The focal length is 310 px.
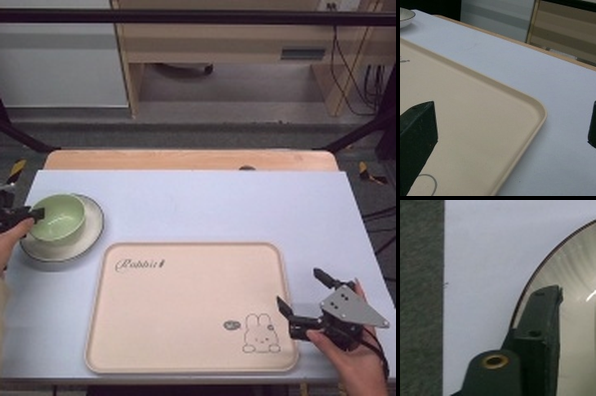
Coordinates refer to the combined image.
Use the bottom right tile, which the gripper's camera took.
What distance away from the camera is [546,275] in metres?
0.145

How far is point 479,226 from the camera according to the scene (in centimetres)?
20.0

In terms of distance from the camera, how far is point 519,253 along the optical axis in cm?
18.7

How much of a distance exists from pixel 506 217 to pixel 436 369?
653mm

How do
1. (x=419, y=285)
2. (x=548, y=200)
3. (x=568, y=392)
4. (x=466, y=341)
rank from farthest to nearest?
(x=419, y=285) > (x=548, y=200) > (x=466, y=341) > (x=568, y=392)

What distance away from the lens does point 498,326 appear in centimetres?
16.7

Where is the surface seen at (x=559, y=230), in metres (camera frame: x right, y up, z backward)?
(0.039, 0.042, -0.192)

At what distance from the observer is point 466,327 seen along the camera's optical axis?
0.169 m

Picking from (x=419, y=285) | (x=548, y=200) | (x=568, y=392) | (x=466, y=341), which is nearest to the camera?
(x=568, y=392)

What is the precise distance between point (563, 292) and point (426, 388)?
691 mm

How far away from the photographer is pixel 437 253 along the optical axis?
3.139 feet

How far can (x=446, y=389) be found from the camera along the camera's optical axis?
0.156 metres

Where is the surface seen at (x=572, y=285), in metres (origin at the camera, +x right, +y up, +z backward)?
(0.038, 0.007, -0.154)

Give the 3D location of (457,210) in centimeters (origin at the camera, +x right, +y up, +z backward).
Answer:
(-2.4, 5.5, -20.8)

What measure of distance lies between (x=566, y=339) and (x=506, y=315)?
0.119 feet

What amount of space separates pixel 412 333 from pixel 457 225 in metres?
0.687

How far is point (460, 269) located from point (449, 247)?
0.056ft

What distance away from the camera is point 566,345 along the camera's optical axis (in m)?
0.149

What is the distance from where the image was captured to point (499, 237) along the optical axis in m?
0.194

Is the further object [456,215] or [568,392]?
[456,215]

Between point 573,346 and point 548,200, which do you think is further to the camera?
point 548,200
